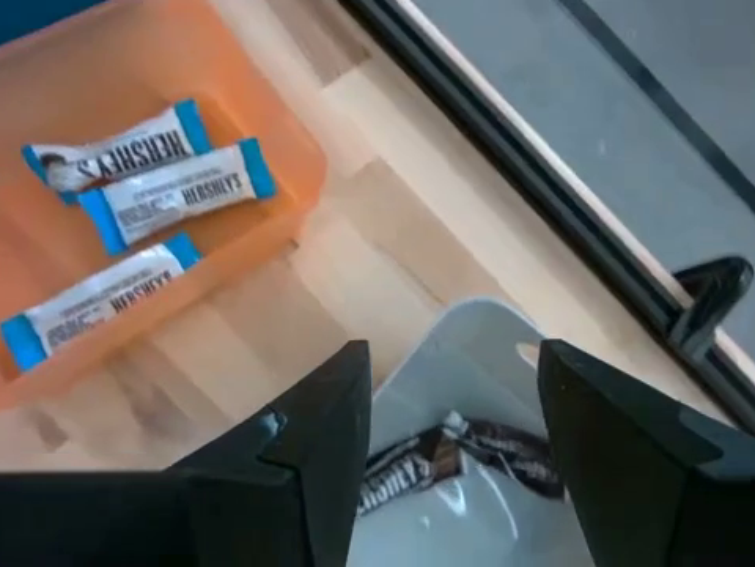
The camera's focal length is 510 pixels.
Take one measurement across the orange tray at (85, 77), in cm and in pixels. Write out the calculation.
True size ≈ 13.7 cm
Edge pixels: (19, 41), (140, 333)
Apparent size = √((140 − 19)² + (333 − 41)²) = 316 px
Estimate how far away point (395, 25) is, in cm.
31.8
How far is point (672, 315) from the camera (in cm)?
30.7
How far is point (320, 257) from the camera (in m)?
0.289
